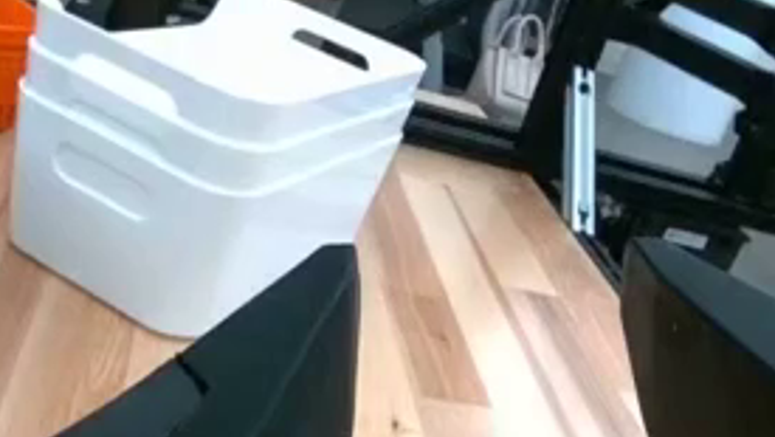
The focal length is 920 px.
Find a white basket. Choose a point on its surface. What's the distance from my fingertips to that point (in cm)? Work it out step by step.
Where the fingertips would meet: pixel (491, 284), depth ≈ 11.0 cm
White basket: pixel (167, 243), depth ≈ 40.7 cm
Ahead = object depth − fingertip depth = 40.7 − 11.0 = 29.7 cm
Right of the fingertips ≈ -11.6 cm
Down from the fingertips ≈ 3.4 cm
Total distance = √(ahead² + right² + down²) = √(29.7² + (-11.6)² + 3.4²) = 32.1 cm
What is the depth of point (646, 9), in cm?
91.1
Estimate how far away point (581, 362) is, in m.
0.543
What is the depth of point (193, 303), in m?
0.419
